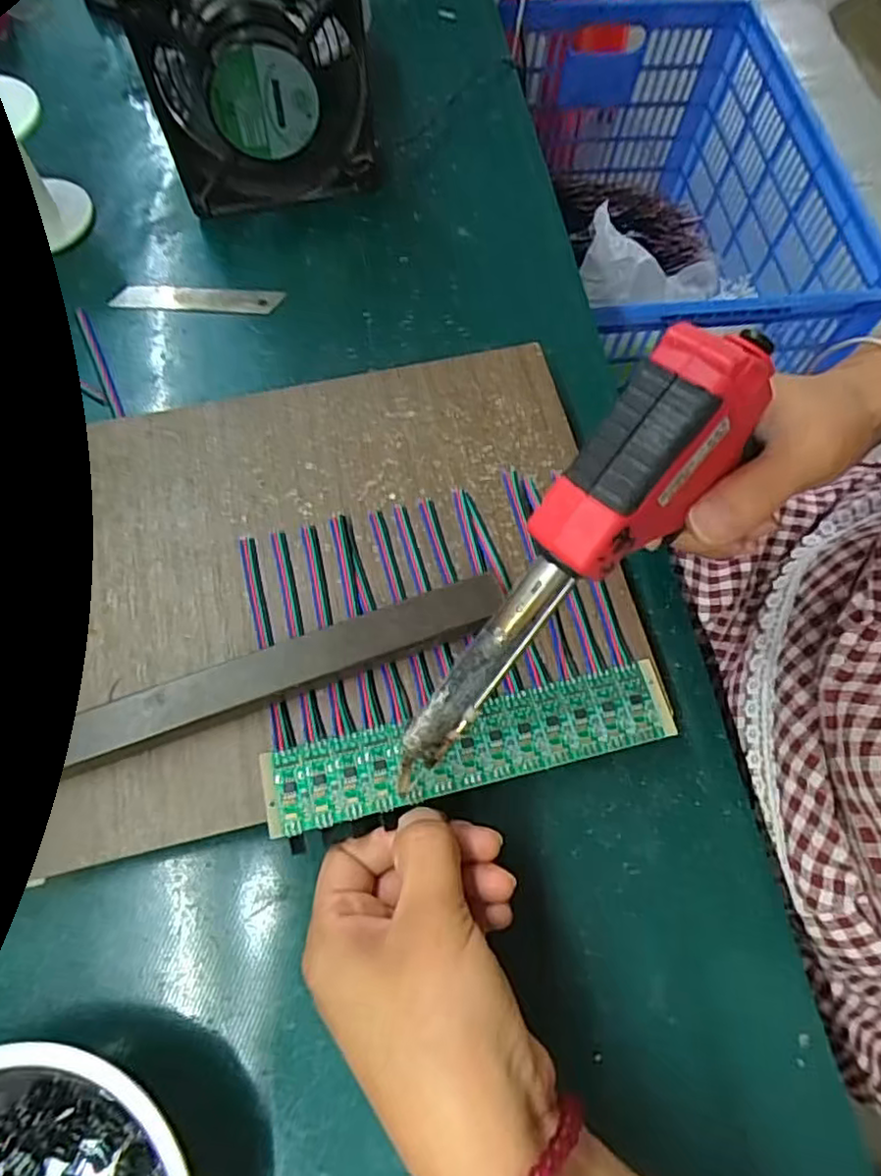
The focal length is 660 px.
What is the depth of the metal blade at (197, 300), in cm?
39.6
